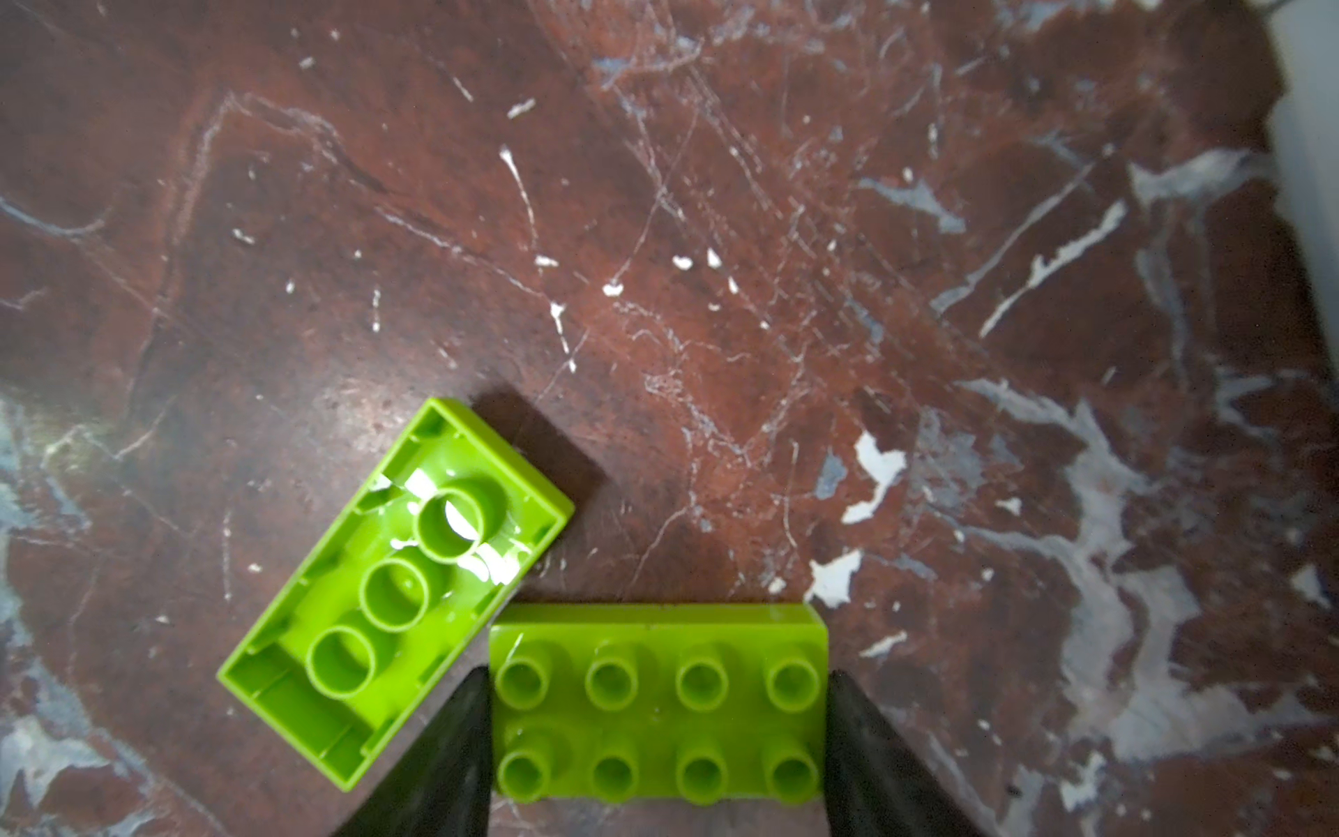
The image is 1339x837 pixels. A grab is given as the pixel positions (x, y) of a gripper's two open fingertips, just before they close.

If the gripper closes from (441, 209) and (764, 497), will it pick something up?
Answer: No

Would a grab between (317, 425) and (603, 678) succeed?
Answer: Yes

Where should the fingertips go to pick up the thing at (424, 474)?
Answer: [[312, 479], [549, 691]]

